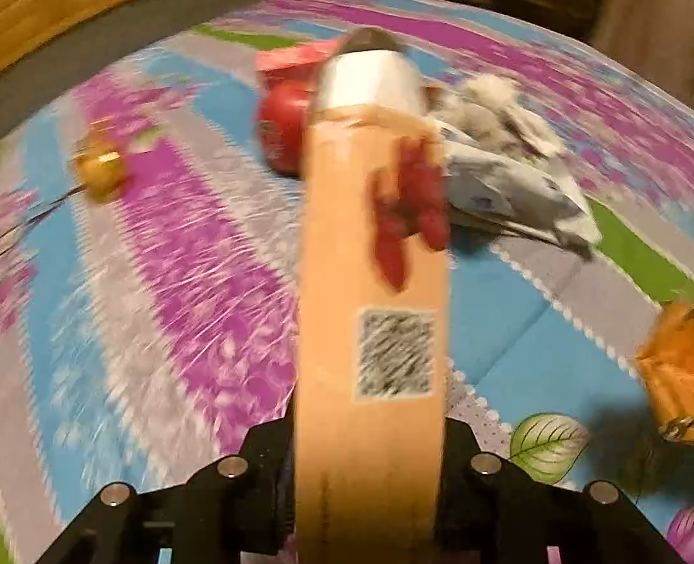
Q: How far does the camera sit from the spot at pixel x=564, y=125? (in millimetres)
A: 313 millimetres
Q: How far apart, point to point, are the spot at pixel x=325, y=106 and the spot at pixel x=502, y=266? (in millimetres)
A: 172 millimetres
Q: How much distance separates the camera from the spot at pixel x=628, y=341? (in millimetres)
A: 182 millimetres
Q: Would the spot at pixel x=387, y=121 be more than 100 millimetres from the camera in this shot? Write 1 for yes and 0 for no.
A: 0
